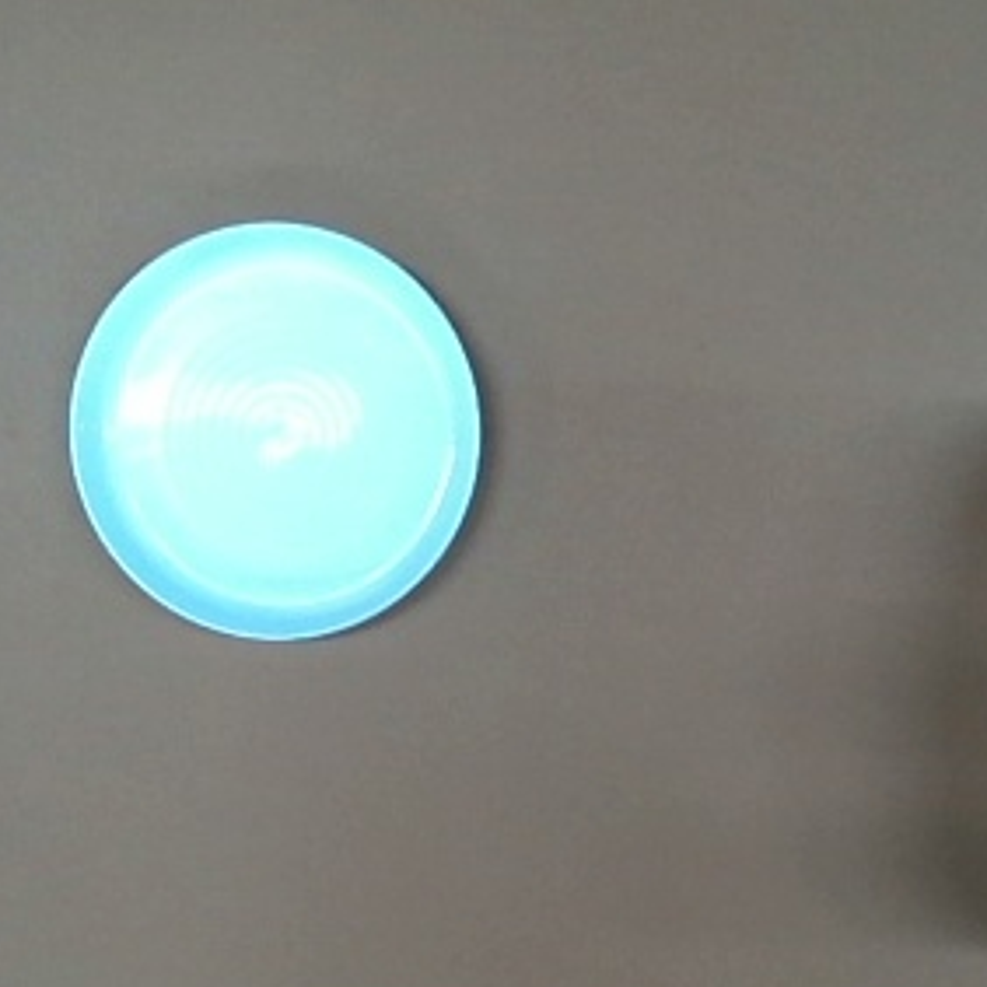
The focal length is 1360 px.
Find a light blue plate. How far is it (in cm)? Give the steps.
Position in the image: (271, 393)
Edges: (274, 225), (274, 638)
Size in the image = 638 - 225 = 413 px
True size: about 18.4 cm
Depth = focal length * true size / size in the image = 1360 * 18.4 / 413 = 60.6 cm
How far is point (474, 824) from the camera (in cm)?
64.7
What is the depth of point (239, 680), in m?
0.64
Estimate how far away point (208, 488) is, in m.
0.62
